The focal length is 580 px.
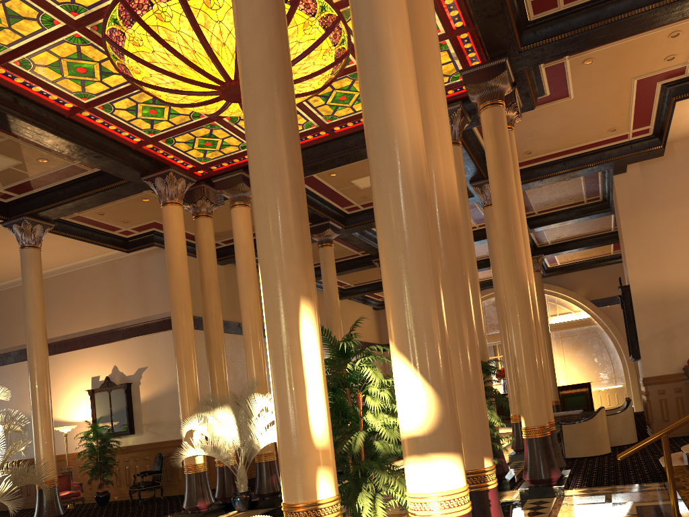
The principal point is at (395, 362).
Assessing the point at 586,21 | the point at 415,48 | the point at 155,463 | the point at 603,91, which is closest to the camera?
the point at 415,48

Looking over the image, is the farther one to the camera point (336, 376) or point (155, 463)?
point (155, 463)

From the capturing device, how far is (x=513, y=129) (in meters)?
8.92

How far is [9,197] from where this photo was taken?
10857 mm

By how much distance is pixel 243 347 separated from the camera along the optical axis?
16.5 metres

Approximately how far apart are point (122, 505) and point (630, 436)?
1126 centimetres

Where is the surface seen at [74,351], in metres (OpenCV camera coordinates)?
(-8.35, -0.31, 15.44)

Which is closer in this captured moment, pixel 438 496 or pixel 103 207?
pixel 438 496

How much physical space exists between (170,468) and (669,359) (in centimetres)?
1173

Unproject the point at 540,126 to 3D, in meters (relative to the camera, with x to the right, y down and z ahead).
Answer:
(2.71, -4.37, 10.82)

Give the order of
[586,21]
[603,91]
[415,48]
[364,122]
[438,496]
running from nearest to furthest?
[438,496] → [364,122] → [415,48] → [586,21] → [603,91]

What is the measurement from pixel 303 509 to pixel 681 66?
959cm

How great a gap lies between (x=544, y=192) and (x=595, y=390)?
11367mm

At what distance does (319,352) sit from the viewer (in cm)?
368

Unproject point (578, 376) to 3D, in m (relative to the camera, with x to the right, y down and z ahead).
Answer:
(7.68, 0.56, 23.80)

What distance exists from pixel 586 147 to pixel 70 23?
9444 millimetres

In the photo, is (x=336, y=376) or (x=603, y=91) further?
(x=603, y=91)

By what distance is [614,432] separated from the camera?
39.6 ft

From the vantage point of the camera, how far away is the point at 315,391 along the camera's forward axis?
3597 mm

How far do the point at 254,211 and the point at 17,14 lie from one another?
503 centimetres

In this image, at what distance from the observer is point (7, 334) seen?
16.4 meters

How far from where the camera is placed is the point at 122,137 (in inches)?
363

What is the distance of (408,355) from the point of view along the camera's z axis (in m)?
3.30
